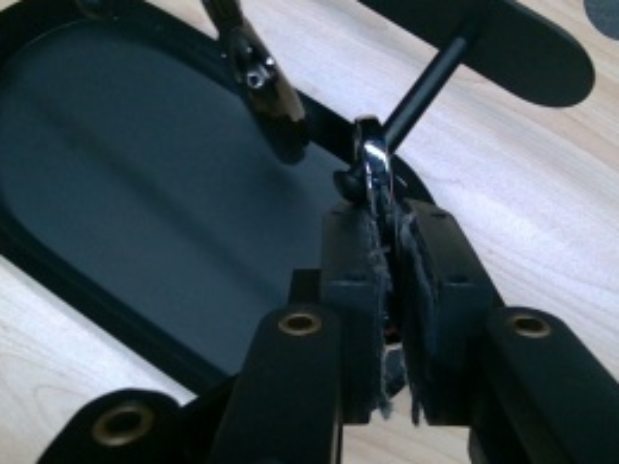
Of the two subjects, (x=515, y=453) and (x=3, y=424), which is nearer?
(x=515, y=453)

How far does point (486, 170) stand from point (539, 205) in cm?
3.5

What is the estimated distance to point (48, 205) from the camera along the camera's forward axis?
30.1 centimetres

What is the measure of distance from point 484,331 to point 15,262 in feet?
0.884

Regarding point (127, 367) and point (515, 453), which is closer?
point (515, 453)

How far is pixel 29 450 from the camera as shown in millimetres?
282

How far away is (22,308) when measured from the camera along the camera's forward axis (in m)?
0.295

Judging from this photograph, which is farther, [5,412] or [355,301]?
[5,412]

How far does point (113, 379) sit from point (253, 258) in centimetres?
9.9

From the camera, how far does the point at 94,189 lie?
0.300 metres

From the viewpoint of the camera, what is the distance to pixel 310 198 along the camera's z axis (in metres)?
0.289

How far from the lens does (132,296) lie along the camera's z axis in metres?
0.289

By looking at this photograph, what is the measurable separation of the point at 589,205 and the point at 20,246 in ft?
1.045

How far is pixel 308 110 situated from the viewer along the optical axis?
283mm

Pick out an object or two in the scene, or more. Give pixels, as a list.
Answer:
- small shiny metal ring [370, 160]

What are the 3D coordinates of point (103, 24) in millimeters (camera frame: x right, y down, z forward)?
(-122, -124, 314)

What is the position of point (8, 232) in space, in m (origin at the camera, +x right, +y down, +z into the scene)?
(-0.168, 0.000, 0.300)

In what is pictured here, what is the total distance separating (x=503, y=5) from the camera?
0.290ft
